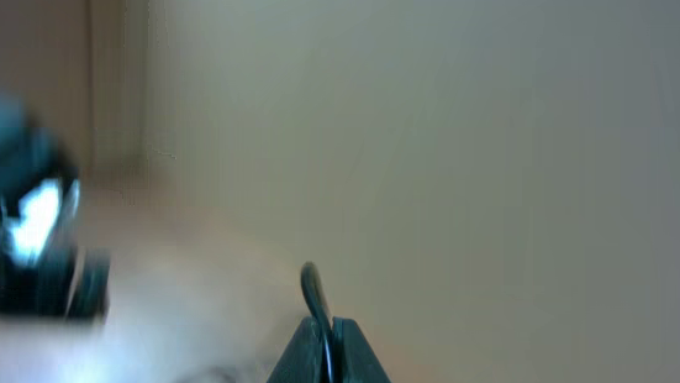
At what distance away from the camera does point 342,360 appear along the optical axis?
0.07 metres

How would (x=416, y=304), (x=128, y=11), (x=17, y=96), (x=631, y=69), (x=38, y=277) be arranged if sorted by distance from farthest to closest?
(x=128, y=11), (x=17, y=96), (x=416, y=304), (x=631, y=69), (x=38, y=277)

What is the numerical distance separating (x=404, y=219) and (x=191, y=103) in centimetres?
47.1

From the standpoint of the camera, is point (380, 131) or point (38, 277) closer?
point (38, 277)

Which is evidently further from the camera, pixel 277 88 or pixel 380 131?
pixel 277 88

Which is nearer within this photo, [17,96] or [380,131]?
[380,131]

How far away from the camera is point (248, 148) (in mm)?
710

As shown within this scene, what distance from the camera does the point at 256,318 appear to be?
2.167 feet

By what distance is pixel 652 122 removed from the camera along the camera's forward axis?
387mm

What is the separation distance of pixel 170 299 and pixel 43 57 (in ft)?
1.57

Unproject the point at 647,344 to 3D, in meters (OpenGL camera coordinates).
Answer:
(0.336, -0.167, -0.442)

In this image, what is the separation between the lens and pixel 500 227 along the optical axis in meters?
0.50

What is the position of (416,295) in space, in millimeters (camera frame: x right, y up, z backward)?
(113, -154, -594)

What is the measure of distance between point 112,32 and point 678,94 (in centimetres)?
86.6

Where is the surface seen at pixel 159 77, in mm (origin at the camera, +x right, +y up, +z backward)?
(-363, 230, -793)

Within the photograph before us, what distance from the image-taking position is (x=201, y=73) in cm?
72.4

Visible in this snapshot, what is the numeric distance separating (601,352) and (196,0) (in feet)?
2.57

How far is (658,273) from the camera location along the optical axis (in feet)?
1.37

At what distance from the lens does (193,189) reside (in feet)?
2.74

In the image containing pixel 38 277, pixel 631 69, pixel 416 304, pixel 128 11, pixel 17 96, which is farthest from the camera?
pixel 128 11

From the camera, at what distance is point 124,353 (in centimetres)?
54.1

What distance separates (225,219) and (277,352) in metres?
0.30

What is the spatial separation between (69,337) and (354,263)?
0.42 meters
